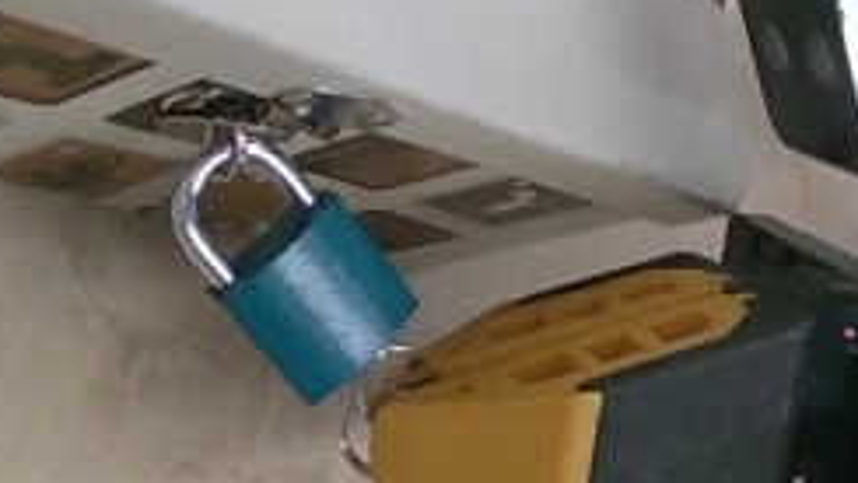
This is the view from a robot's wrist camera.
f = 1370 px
Quick one: the dark brown square at (1, 54) or the padlock at (313, 288), which is farther out from the camera?
Answer: The padlock
If I drew a straight line from the padlock at (313, 288) to the dark brown square at (1, 54), how long would it be? Answer in millimetres.
Answer: 59 millimeters
Length of the padlock at (313, 288)? Answer in millimetres.
Answer: 40 millimeters
I'm about to grab the padlock at (313, 288). How wide is it? Answer in millimetres.
Answer: 23 millimeters
